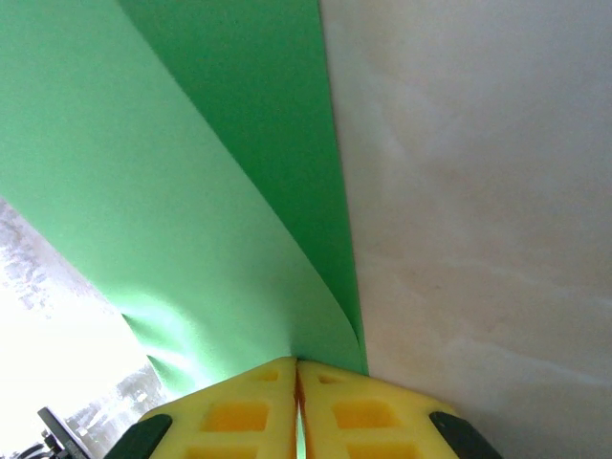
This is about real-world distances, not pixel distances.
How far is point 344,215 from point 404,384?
3.6 cm
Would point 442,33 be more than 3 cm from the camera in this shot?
yes
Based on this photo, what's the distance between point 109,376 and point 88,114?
17.5 cm
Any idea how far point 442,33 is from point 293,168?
2.9 cm
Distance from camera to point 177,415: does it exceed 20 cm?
no
